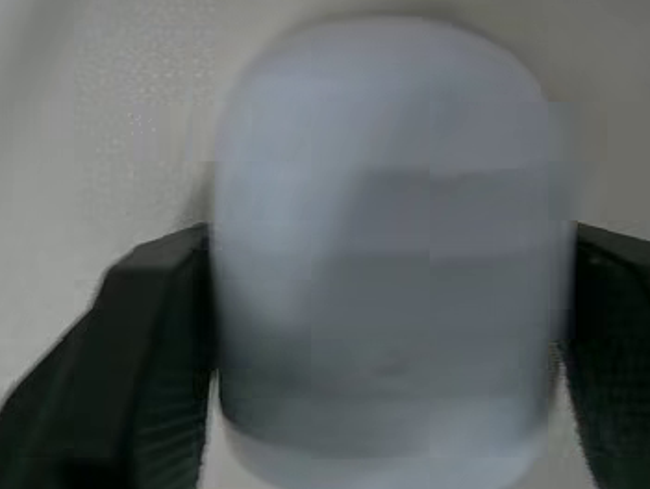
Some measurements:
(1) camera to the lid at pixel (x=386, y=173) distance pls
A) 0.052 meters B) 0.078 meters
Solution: B)
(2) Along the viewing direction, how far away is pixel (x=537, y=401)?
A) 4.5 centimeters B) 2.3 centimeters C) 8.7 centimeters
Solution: C)
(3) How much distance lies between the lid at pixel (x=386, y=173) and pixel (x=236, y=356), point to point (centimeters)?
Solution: 2.8 centimeters
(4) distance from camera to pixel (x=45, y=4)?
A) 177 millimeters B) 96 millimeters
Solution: B)
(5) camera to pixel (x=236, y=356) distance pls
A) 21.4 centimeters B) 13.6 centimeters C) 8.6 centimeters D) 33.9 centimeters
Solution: C)
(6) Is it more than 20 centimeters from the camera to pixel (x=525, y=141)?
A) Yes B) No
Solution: B)
